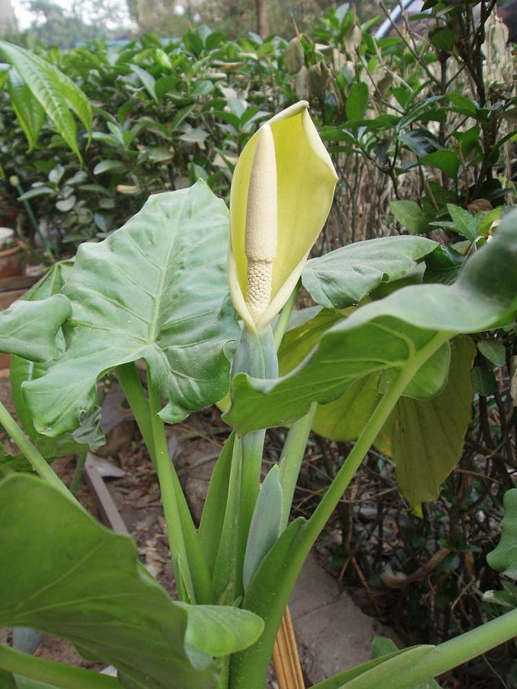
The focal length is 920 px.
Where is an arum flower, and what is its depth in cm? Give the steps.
Pixel: (276, 212)
Edge pixels: (251, 330), (300, 100)
Span in pixels = √((300 − 251)² + (330 − 100)²) = 235 px
Physical span ≈ 15.5 cm
Distance from the camera = focal length × physical span ÷ span in pixels = 920 × 15.5 ÷ 235 = 60.7 cm
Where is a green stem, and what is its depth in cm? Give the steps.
Pixel: (180, 501)
Edge pixels: (125, 364), (209, 602)
Span in pixels = √((209 − 125)² + (602 − 364)²) = 252 px
Physical span ≈ 19.0 cm
Distance from the camera = focal length × physical span ÷ span in pixels = 920 × 19.0 ÷ 252 = 69.4 cm
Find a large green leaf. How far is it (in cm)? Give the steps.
Pixel: (147, 311)
Edge pixels: (58, 435), (221, 201)
Span in pixels = √((221 − 58)² + (435 − 201)²) = 285 px
Physical span ≈ 22.1 cm
Distance from the camera = focal length × physical span ÷ span in pixels = 920 × 22.1 ÷ 285 = 71.3 cm
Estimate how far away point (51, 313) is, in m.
0.654
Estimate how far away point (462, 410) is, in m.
0.772
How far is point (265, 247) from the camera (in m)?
0.594
